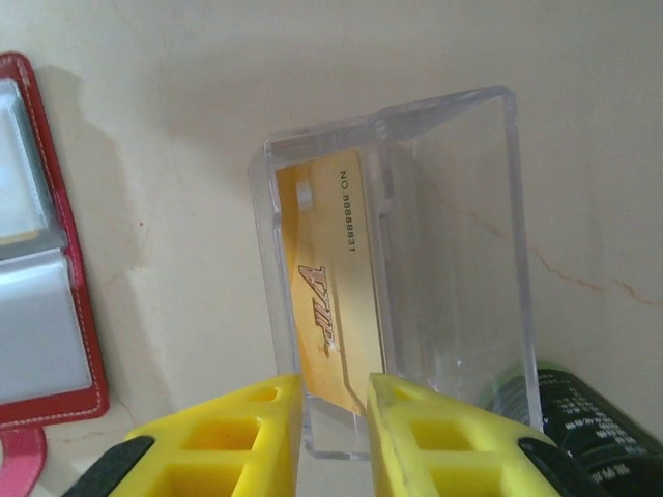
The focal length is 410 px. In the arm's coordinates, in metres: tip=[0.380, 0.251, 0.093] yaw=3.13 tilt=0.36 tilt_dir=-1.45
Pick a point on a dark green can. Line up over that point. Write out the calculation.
Dark green can: at (580, 419)
Going straight down, the gripper lands at: (343, 310)
Gap right in the picture ≈ 0.072 m
Gap up in the picture ≈ -0.020 m
Picture right, in the arm's axes = (cos(yaw), sin(yaw)) = (cos(3.13), sin(3.13)) = (-1.000, 0.012)
Picture up, in the arm's axes = (-sin(yaw), cos(yaw)) = (-0.012, -1.000)
Move = gap right × picture right + gap up × picture up = 0.072 × (-1.000, 0.012) + (-0.020) × (-0.012, -1.000) = (-0.072, 0.021) m
Goal = tip + move = (0.380, 0.251) + (-0.072, 0.021) = (0.308, 0.272) m
Length of the move = √((-0.072)² + 0.021²) = 0.075 m
Lined up to begin with (within 0.02 m)? 0.075 ≥ 0.02, so no
